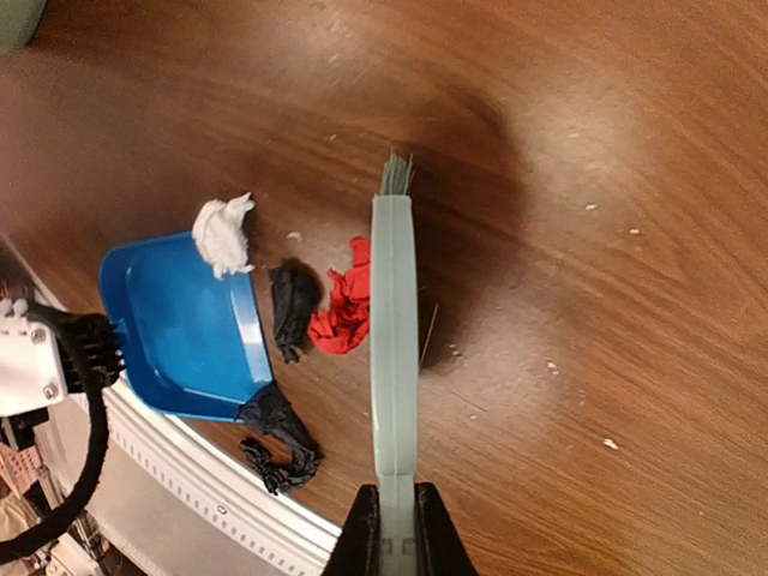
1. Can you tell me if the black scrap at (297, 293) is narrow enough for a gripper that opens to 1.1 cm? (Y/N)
N
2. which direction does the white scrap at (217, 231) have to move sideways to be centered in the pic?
right
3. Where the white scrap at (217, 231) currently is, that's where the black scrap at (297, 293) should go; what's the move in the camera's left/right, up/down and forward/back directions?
left by 4 cm, up by 3 cm, back by 0 cm
